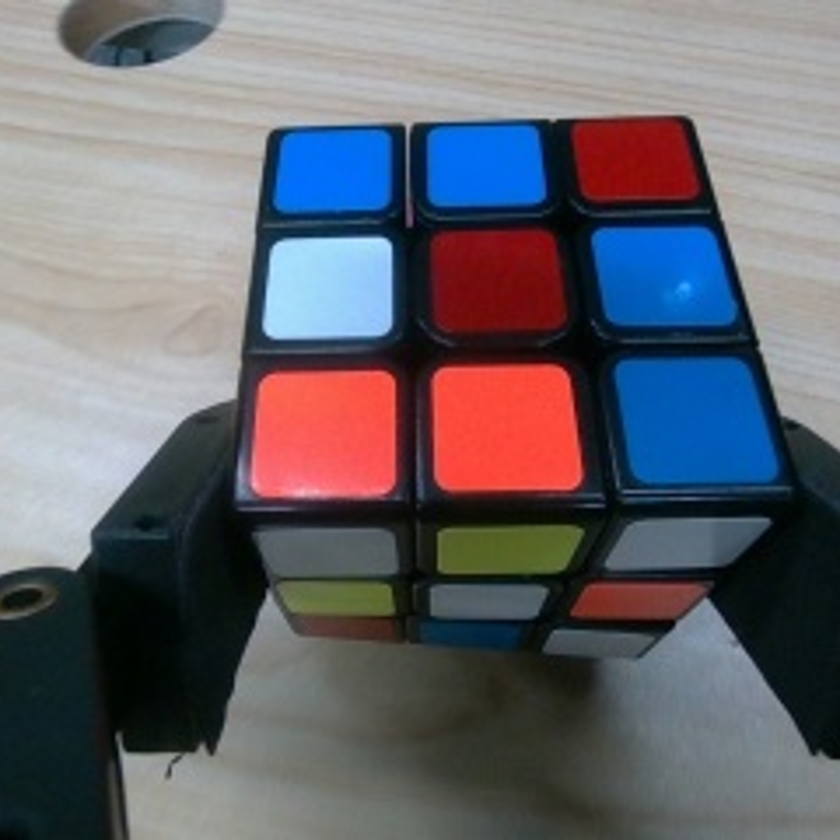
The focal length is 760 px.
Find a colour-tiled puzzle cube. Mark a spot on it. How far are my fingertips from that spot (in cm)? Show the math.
Where the fingertips would meet: at (468, 463), depth ≈ 11.2 cm
Colour-tiled puzzle cube: at (516, 463), depth ≈ 6.8 cm
Ahead = object depth - fingertip depth = 6.8 - 11.2 = -4.4 cm
Right of the fingertips ≈ 0.1 cm
Down from the fingertips ≈ -0.3 cm
Total distance = √(ahead² + right² + down²) = √((-4.4)² + 0.1² + (-0.3)²) = 4.4 cm
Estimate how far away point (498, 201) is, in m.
0.08
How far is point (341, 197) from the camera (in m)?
0.08
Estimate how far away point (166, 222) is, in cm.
18.5
